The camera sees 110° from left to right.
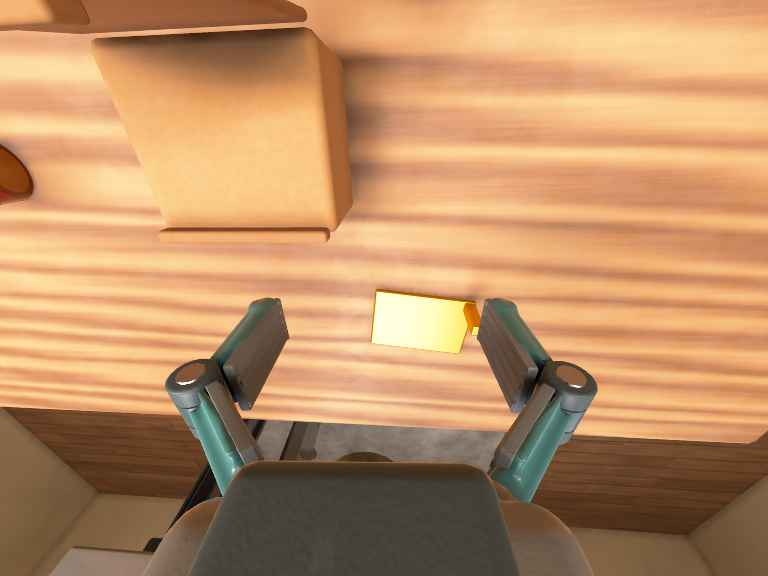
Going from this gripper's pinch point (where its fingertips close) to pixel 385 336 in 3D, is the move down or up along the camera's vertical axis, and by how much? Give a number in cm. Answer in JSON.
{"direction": "down", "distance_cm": 5.3}

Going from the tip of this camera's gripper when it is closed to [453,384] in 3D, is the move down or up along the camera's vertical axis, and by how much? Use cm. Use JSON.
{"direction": "down", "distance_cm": 13.9}

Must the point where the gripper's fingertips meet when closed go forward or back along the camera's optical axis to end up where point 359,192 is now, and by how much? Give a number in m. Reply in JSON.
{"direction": "forward", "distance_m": 0.157}

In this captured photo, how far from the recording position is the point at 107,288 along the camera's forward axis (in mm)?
382

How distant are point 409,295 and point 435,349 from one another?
98mm

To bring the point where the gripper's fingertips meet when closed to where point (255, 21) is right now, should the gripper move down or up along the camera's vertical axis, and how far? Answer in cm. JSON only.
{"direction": "up", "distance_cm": 15.8}

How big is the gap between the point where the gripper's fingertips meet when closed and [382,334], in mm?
250

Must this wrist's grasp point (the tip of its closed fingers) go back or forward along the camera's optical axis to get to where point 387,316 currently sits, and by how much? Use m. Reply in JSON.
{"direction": "forward", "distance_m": 0.228}

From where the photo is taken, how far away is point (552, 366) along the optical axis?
0.296 ft

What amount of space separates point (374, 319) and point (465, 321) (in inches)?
4.76

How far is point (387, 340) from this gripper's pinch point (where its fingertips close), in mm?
257

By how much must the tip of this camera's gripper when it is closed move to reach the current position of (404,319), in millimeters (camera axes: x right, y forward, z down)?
(28, 229, 27)

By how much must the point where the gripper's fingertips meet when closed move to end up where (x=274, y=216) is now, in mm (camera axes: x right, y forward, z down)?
(-88, 84, -72)

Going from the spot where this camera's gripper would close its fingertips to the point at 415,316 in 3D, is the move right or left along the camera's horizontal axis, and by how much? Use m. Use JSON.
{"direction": "right", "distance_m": 0.043}

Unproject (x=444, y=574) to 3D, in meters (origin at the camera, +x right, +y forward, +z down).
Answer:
(0.005, 0.024, 0.026)

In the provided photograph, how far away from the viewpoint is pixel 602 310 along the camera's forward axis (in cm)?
34.6

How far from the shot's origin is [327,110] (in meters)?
0.191

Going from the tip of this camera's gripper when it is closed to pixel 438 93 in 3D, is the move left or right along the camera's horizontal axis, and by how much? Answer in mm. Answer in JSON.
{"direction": "right", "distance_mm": 50}

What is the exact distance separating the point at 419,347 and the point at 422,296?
0.085 metres

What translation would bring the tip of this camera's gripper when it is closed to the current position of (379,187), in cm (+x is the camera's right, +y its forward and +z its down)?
(-0.4, 15.3, -12.1)
